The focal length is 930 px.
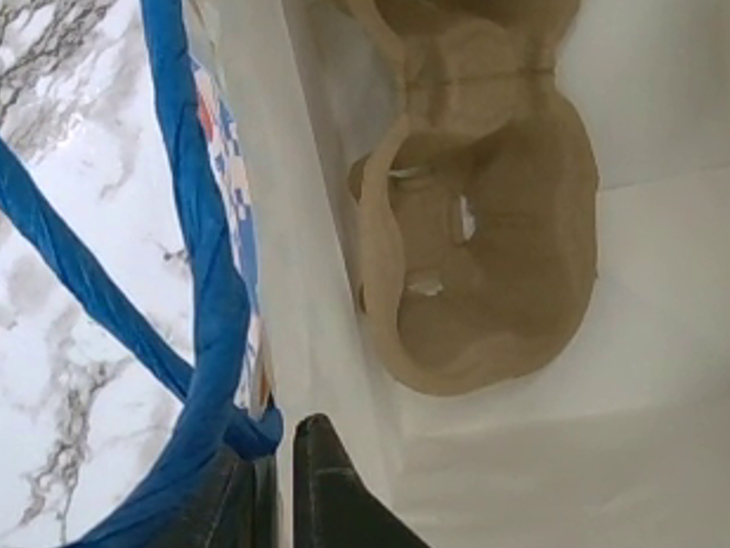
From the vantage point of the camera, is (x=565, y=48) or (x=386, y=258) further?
(x=565, y=48)

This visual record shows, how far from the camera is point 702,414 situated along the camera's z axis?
1.242ft

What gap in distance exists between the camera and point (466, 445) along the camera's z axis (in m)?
0.400

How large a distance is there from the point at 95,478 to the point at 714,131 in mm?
314

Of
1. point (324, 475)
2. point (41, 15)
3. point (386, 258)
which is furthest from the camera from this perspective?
point (41, 15)

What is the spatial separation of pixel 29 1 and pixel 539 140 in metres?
0.219

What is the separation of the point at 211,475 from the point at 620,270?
28.8 centimetres

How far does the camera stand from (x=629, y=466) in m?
0.379

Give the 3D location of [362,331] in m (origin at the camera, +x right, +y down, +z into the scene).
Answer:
(-0.001, 0.021, 0.327)

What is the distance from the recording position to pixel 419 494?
0.386 meters

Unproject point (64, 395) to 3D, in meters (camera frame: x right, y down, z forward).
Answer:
(-0.142, 0.058, 0.430)

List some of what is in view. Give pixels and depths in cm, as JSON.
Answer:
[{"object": "brown pulp tray", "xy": [468, 187], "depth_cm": 35.2}]

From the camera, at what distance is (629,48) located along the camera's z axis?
35.2 cm

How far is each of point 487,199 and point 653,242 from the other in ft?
0.229

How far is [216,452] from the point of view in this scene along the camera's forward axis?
0.393 ft

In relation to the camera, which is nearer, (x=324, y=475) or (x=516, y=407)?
(x=324, y=475)

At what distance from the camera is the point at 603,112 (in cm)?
35.9

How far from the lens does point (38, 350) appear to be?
0.426m
